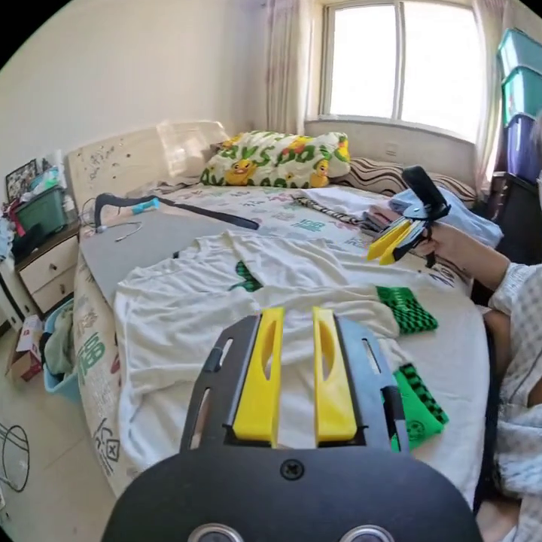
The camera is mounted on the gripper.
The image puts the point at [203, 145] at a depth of 2208 mm.
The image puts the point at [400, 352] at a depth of 266 mm.
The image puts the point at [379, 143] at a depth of 1629 mm.
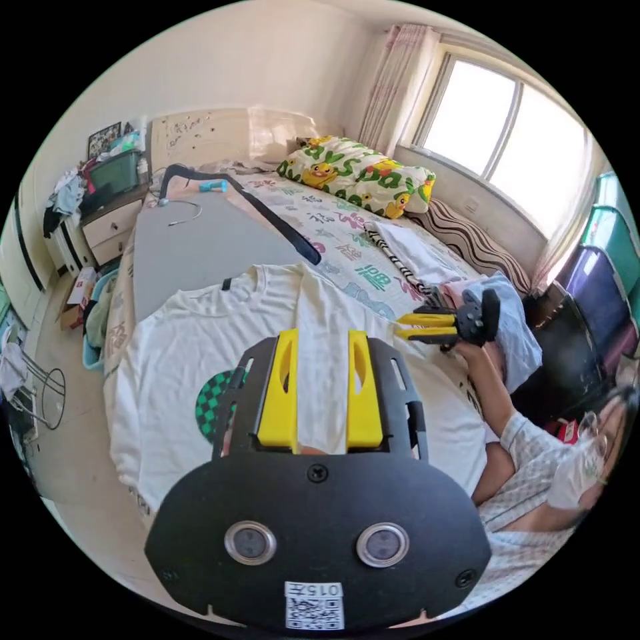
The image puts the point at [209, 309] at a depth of 369 mm.
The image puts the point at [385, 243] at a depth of 727 mm.
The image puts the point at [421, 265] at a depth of 666 mm.
